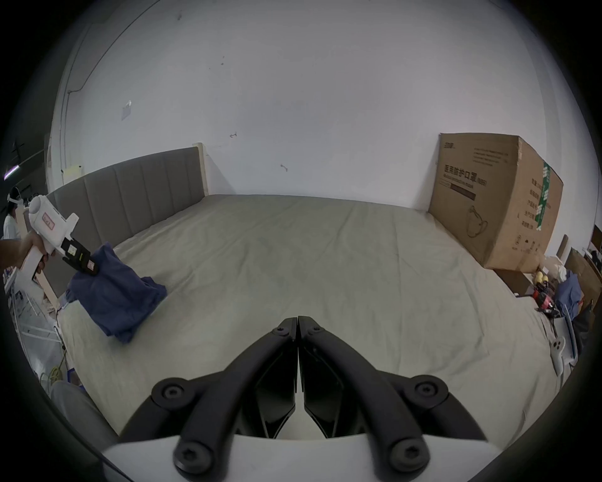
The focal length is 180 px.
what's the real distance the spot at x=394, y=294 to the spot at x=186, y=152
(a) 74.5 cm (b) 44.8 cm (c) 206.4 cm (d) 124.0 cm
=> d
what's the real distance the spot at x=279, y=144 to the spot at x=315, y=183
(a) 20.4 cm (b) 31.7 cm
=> b
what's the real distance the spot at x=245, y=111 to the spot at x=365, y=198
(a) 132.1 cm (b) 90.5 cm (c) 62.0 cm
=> b
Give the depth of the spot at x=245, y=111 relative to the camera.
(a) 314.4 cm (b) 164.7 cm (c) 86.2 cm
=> c
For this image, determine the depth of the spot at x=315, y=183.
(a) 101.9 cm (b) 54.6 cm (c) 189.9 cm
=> a
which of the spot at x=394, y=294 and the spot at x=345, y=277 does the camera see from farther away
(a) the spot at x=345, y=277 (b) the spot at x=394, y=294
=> a
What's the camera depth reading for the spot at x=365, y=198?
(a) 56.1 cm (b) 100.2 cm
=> b
